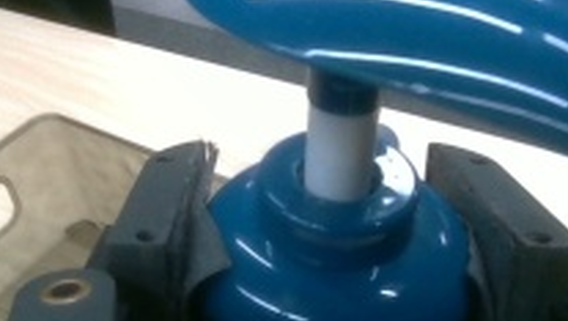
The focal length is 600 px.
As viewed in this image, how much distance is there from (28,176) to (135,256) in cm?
25.1

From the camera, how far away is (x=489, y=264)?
0.081 m

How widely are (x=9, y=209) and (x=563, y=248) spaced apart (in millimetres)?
347

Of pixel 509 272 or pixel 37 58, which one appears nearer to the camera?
pixel 509 272

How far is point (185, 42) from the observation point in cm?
181.0

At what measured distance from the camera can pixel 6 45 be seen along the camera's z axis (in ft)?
1.701

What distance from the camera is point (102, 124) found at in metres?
0.421

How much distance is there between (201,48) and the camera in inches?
70.02

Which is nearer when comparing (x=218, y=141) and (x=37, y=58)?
(x=218, y=141)

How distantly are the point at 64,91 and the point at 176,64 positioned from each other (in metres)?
0.091

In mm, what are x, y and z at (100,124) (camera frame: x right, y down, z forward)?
(-131, -26, 421)

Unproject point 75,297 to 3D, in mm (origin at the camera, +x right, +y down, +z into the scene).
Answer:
(-23, 15, 66)

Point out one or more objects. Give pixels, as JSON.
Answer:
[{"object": "pump bottle", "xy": [338, 283]}]

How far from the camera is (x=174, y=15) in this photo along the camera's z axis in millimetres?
1950

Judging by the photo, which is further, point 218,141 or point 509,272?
point 218,141

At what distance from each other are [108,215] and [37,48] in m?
0.254

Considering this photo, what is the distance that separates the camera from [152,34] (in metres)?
1.860

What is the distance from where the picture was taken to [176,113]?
1.407 ft
